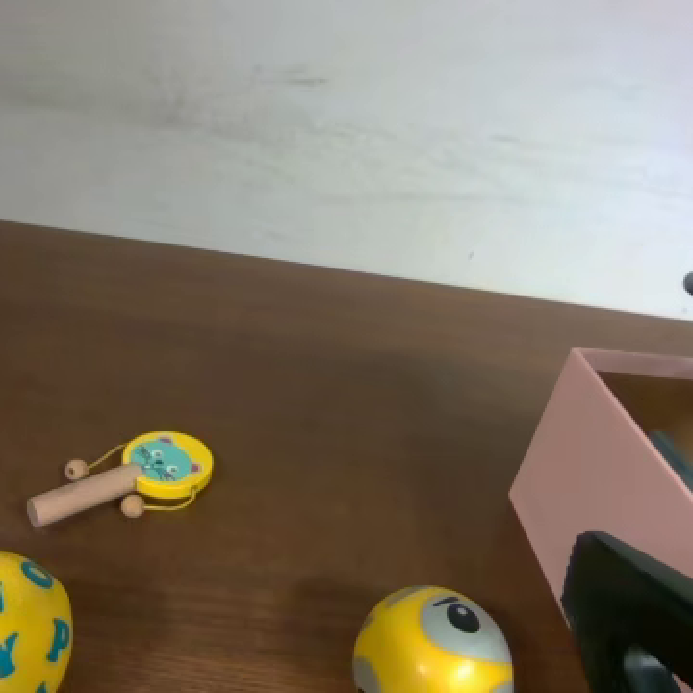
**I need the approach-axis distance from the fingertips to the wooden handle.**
Around 170 mm forward.

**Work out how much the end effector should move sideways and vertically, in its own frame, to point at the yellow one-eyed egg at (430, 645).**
The gripper should go 54 mm right and 115 mm down.

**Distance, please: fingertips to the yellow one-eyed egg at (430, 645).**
Around 149 mm, I'd say.

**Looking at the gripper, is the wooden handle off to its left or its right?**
Going by the photo, left.

